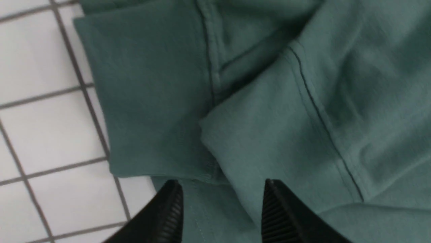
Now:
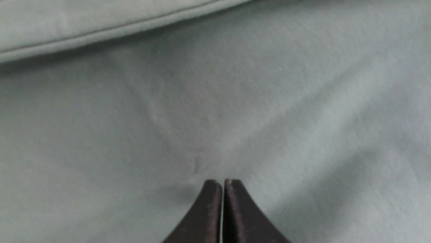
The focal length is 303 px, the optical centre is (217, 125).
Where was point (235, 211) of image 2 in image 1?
on the gripper
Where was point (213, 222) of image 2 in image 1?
on the gripper
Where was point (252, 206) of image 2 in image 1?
on the gripper
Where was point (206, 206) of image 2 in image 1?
on the gripper
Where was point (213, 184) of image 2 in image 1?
on the gripper
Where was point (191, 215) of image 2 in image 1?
on the gripper
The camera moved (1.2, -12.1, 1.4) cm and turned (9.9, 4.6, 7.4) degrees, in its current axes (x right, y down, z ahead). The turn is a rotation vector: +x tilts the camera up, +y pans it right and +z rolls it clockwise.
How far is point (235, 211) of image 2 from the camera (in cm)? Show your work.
In image 1: it moves with the camera, so can't triangulate
Estimated depth: about 9.0 cm
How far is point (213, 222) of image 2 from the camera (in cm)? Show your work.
In image 1: it moves with the camera, so can't triangulate
Estimated depth: about 8.3 cm
